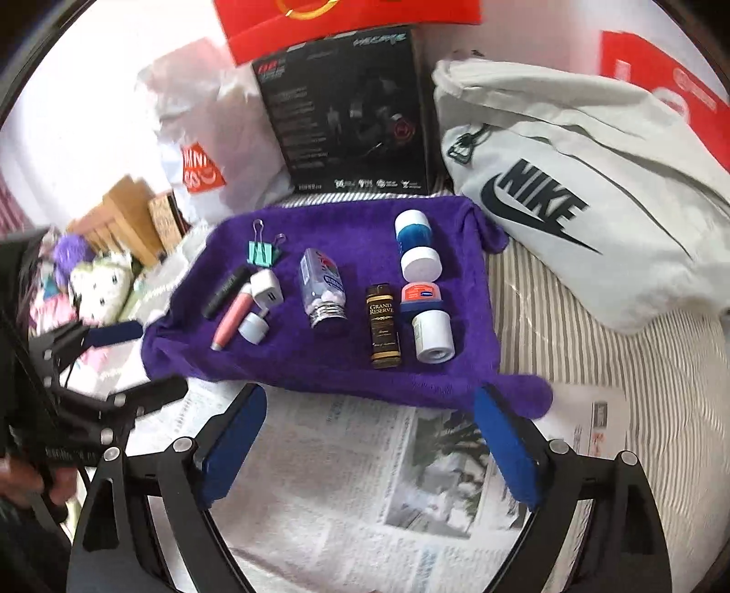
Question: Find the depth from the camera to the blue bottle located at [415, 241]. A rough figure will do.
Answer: 25 centimetres

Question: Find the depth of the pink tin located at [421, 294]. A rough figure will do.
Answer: 23 centimetres

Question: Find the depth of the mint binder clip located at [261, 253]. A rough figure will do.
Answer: 32 centimetres

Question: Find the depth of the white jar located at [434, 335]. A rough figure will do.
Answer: 20 centimetres

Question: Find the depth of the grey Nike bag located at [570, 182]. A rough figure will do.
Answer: 17 centimetres

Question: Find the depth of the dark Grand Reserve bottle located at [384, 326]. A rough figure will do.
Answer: 23 centimetres

